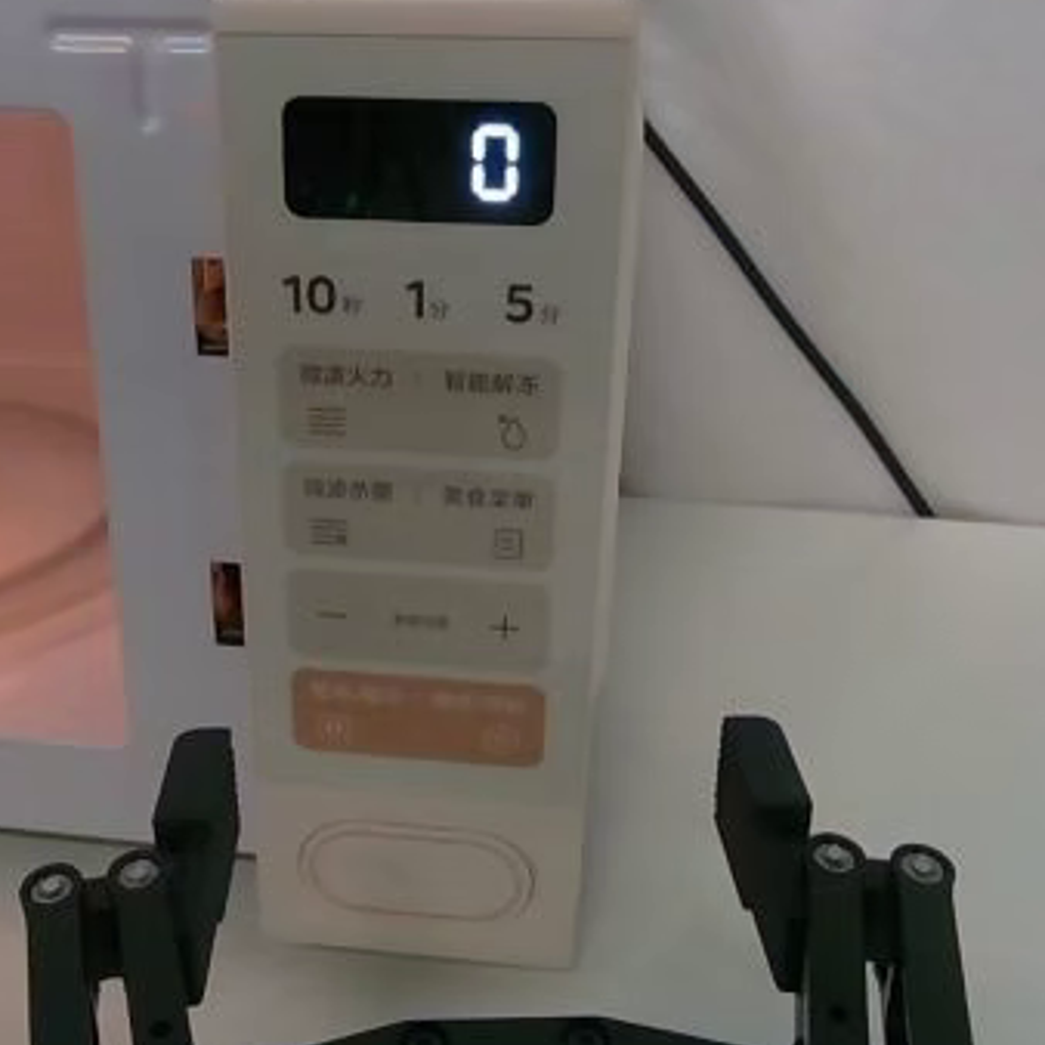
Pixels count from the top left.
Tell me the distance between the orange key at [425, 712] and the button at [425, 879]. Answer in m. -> In the real scene, the orange key at [425, 712] and the button at [425, 879] are separated by 0.049m, point to point.
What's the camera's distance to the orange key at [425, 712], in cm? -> From the lens, the orange key at [425, 712] is about 27.4cm away.
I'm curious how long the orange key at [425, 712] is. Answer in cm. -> At full length, the orange key at [425, 712] measures close to 5.7cm.
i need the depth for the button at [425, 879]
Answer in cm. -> In camera coordinates, the button at [425, 879] has a depth of 29.2cm.
